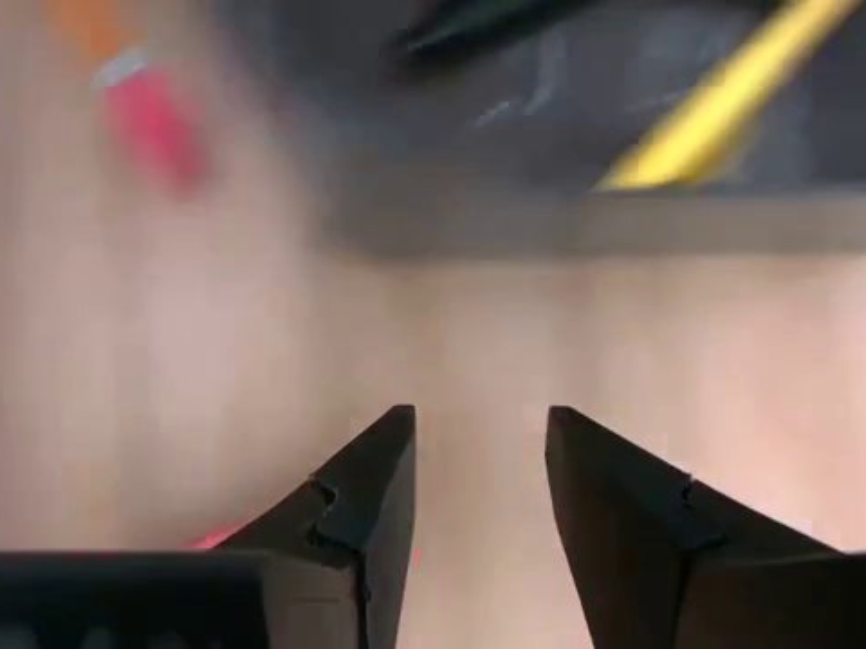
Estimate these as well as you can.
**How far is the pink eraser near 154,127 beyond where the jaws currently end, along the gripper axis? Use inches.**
1.7

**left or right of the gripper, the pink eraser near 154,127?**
left

